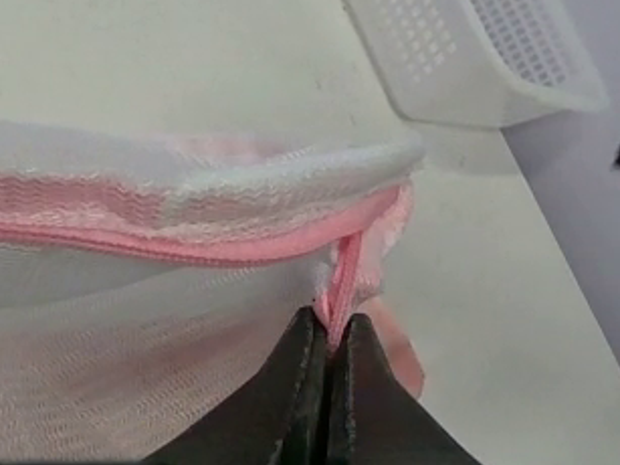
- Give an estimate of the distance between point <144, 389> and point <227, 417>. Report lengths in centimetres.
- 24.3 centimetres
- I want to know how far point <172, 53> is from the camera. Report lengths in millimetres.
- 456 millimetres
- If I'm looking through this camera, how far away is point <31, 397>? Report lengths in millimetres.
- 293 millimetres
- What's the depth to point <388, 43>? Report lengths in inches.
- 24.2 inches
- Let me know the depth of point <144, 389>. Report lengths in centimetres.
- 32.6 centimetres
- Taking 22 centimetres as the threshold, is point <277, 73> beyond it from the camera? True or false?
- true
